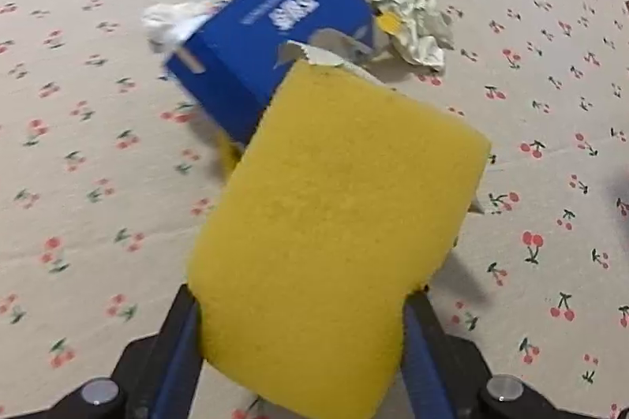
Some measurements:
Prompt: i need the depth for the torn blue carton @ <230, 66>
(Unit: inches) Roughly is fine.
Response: 7 inches.

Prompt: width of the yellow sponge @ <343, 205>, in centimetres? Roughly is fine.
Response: 5 centimetres.

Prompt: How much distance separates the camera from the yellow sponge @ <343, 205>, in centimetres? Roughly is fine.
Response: 12 centimetres.

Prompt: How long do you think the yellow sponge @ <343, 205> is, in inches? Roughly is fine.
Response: 3 inches.

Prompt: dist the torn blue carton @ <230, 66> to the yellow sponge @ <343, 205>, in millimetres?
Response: 95 millimetres.

